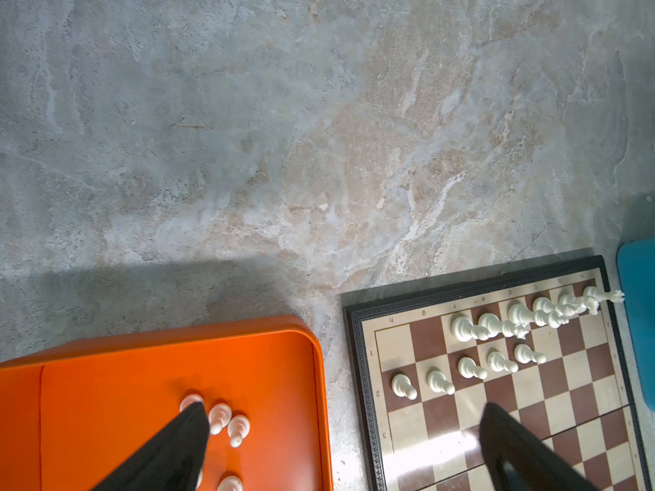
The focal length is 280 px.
For the surface at (432, 15) and the surface at (265, 140), how much farther from the camera is the first?
1: 100 mm
2: 46 mm
3: 21 mm
4: 10 mm
2
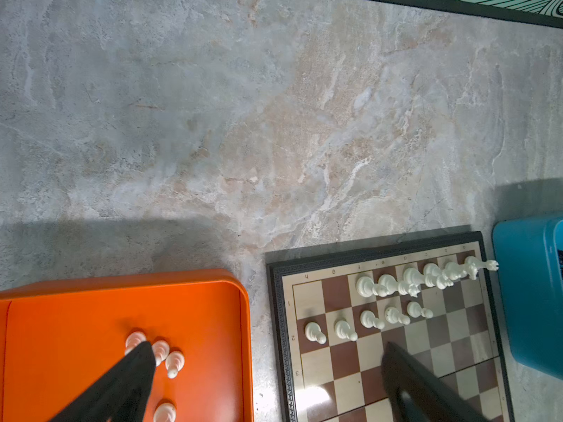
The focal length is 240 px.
For the surface at (141, 83) and the surface at (13, 221), how much farther from the camera is the first?
1: 28 mm
2: 44 mm
2
